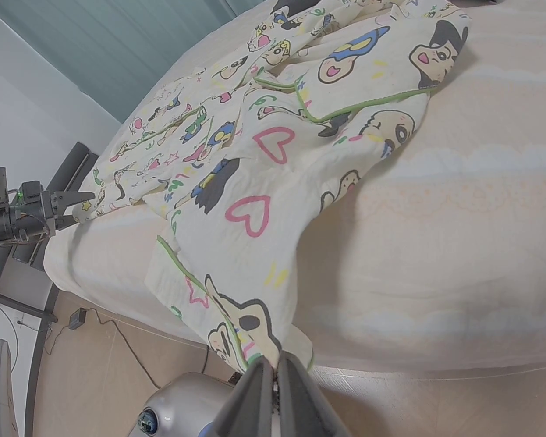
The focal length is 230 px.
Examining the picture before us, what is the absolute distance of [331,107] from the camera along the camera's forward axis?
12.9 cm

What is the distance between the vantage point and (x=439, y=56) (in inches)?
4.12

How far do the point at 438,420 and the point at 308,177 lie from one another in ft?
1.702

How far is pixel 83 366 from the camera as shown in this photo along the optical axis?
0.828 meters

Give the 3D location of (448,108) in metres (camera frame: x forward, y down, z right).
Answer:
(0.105, -0.065, 0.100)

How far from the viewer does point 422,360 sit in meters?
0.100

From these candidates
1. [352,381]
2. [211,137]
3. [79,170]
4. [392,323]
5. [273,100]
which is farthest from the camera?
[79,170]

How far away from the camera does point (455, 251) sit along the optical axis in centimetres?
7.7

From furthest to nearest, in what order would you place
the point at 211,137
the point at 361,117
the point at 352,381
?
the point at 352,381
the point at 211,137
the point at 361,117

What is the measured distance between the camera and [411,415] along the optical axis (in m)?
0.297

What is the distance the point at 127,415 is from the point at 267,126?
3.396 feet

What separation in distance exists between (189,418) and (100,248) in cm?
27.7

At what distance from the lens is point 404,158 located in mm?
104

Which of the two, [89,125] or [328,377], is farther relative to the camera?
[89,125]

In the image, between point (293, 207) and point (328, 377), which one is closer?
point (293, 207)

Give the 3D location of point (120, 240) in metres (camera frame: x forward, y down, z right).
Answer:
(0.226, 0.022, -0.173)

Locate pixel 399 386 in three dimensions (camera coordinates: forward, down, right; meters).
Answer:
(0.344, 0.327, 0.256)

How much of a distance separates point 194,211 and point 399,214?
0.335 feet

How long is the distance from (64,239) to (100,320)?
0.868m

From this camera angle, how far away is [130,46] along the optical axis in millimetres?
1398

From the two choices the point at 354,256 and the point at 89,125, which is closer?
the point at 354,256

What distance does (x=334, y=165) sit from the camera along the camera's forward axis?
0.093 m

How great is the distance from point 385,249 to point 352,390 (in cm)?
45.9
